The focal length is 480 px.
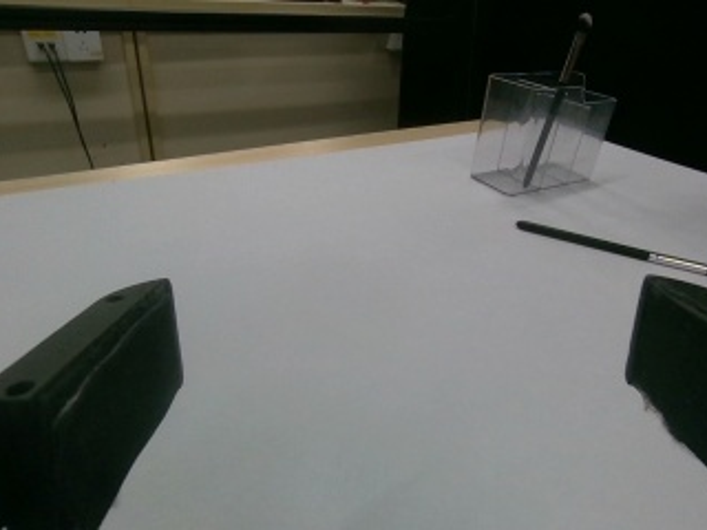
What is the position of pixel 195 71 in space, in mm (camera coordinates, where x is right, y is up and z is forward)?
(-478, 586, 1451)

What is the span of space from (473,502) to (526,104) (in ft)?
1.142

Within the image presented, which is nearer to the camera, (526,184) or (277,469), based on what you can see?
(277,469)

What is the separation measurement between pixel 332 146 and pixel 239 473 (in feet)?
1.545

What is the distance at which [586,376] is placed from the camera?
0.251 meters

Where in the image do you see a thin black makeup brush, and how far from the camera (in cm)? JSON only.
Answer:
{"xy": [617, 246], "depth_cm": 37.2}

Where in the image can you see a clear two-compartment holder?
(542, 144)

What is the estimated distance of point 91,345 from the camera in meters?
0.067

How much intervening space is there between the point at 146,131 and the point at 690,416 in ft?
5.229

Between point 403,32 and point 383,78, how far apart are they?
0.442 m

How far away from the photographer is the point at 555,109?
1.399 ft

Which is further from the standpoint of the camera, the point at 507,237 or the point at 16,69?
the point at 16,69

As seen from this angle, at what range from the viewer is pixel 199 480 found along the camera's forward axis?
0.186 metres

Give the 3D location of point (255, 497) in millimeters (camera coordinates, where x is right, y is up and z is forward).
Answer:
(-37, -89, 182)

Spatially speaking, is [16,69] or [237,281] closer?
[237,281]

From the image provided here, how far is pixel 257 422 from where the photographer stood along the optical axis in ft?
0.694

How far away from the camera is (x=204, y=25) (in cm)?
105.3

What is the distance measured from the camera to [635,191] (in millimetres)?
491

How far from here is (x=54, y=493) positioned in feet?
0.189
